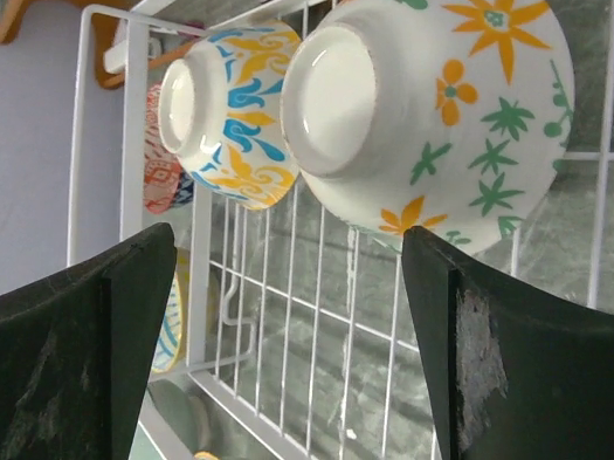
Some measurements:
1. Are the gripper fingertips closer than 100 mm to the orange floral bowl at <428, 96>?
Yep
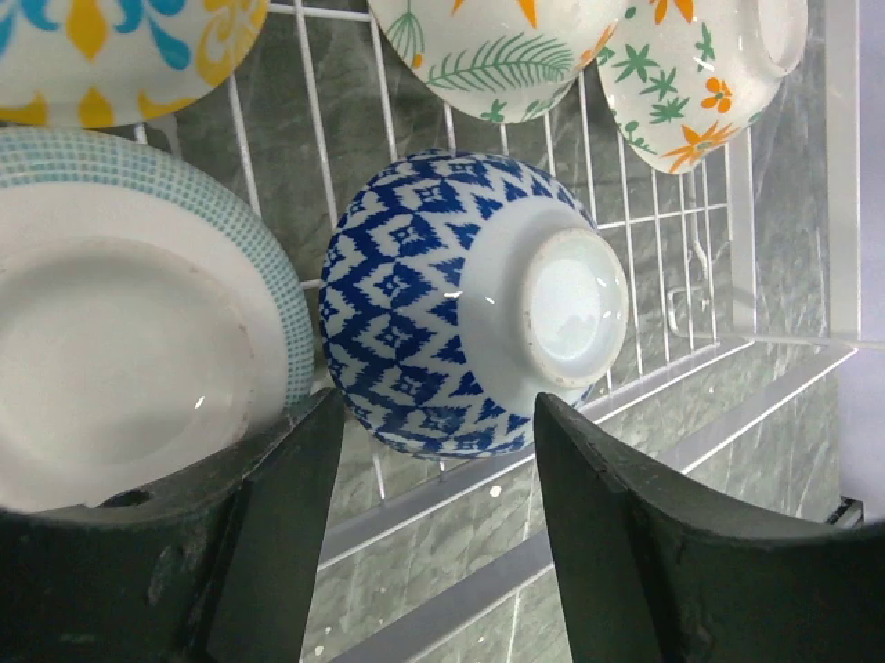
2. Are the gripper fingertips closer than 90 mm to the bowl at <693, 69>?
Nope
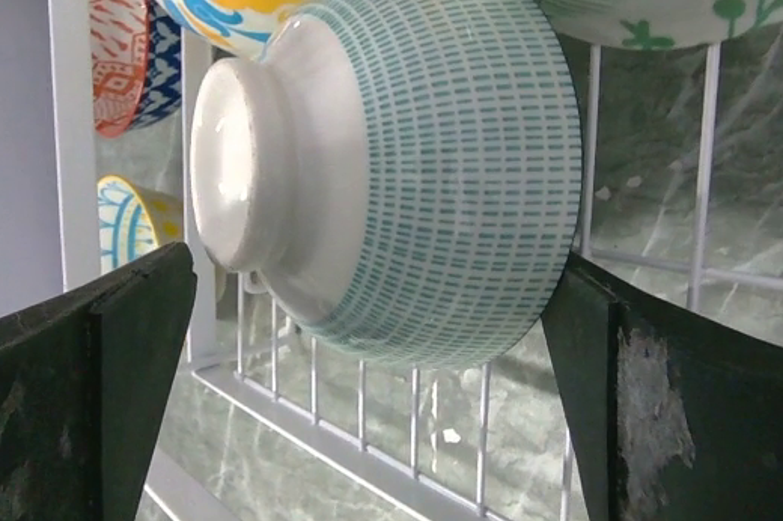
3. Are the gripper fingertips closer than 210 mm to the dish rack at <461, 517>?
Yep
